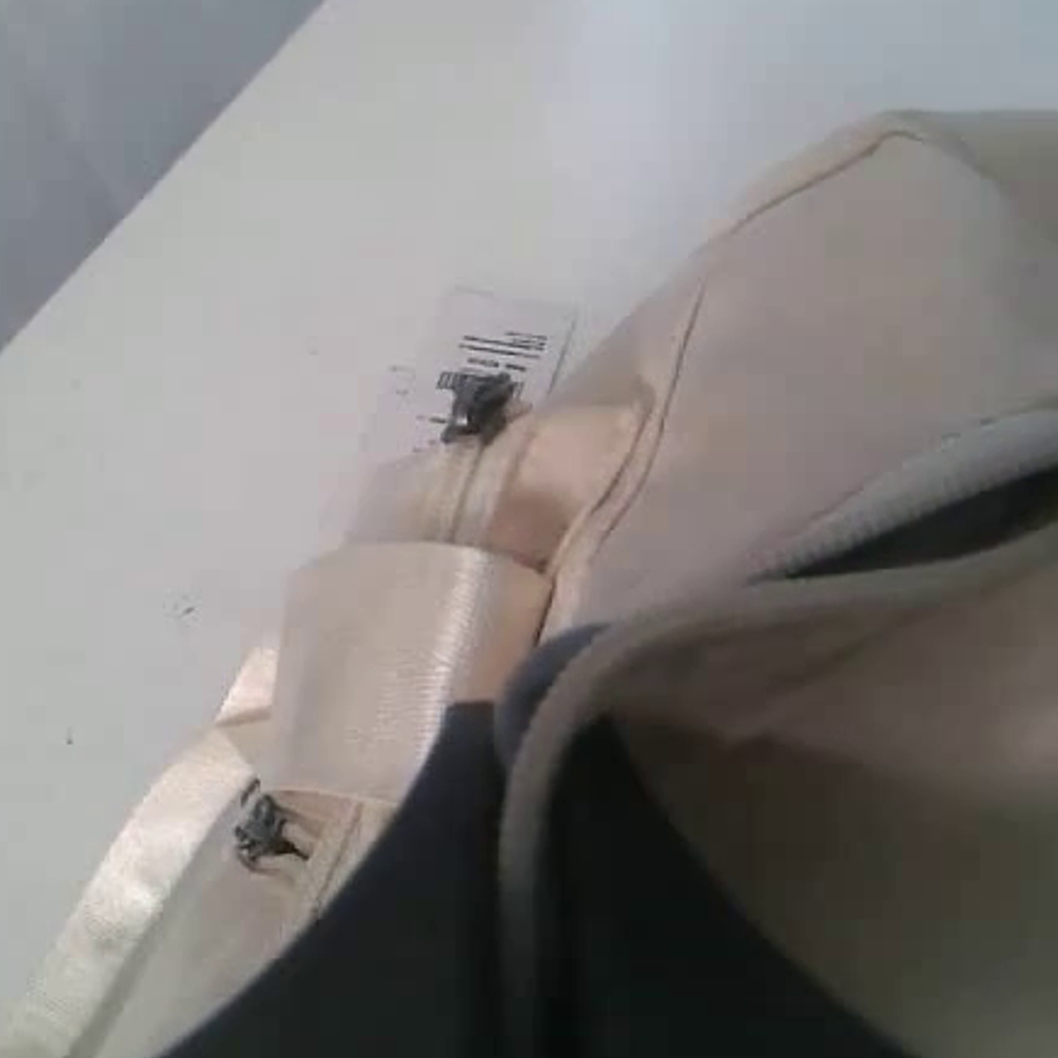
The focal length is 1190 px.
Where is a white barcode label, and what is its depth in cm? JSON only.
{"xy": [490, 334], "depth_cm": 45.7}
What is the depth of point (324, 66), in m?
0.58
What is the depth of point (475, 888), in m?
0.08
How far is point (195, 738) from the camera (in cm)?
37.3
